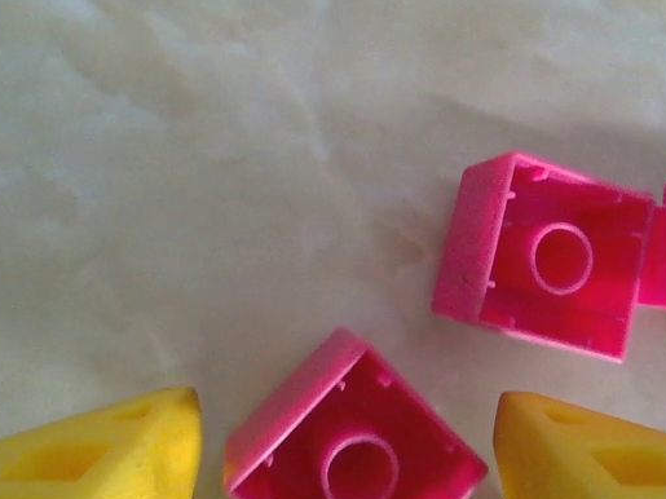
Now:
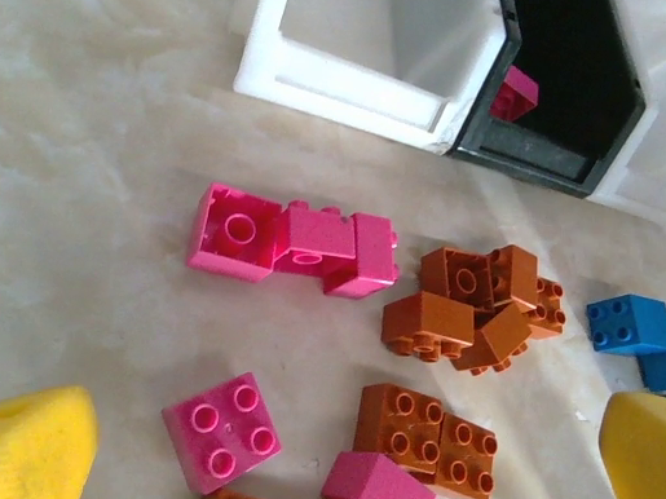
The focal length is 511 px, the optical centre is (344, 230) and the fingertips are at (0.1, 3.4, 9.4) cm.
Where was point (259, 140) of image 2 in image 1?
[584, 12]
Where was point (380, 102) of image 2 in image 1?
out of view
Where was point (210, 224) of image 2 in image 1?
[500, 249]
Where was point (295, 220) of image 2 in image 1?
out of view
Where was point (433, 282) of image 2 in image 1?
out of view
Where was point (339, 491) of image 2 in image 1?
out of view
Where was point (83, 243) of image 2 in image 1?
[246, 249]
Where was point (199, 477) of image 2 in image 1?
out of view
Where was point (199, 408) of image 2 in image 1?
out of view
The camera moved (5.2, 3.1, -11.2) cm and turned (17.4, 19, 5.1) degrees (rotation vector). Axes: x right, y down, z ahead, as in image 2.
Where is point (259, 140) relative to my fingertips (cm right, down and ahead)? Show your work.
Match in image 1: (584, 12)
Lens distortion: small
With the camera's turn undone = (584, 12) rotated by (-17.4, -19, -5.1) degrees = (378, 180)
Parallax in x = 378 - 259 = 119 px
Pixels from centre = 378 - 344 = 34 px
Depth = (focal length * move right - pixels from centre * move ahead) / parallax = (511 * 5.2 - 34 * (-11.2)) / 119 = (2657.2 - (-380.8)) / 119 = 3038 / 119 = 25.5 cm
Right of the camera = (x - centre x) * depth / focal length = (259 - 344) * 25.5 / 511 = -4.2 cm
Down from the camera = (y - centre y) * depth / focal length = (140 - 230) * 25.5 / 511 = -4.5 cm
Offset = (right, down, depth) - fingertips = (-4.2, -4.5, 25.5) - (0.1, 3.4, 9.4) = (-4.3, -7.9, 16.1) cm
Between the fingers? no
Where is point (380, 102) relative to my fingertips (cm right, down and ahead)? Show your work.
Match in image 1: out of view, so can't triangulate
Depth: about 25.4 cm
Right of the camera = (x - centre x) * depth / focal length = (380 - 344) * 25.4 / 511 = 1.8 cm
Down from the camera = (y - centre y) * depth / focal length = (102 - 230) * 25.4 / 511 = -6.4 cm
Offset = (right, down, depth) - fingertips = (1.8, -6.4, 25.4) - (0.1, 3.4, 9.4) = (1.7, -9.8, 16.0) cm
Between the fingers? no
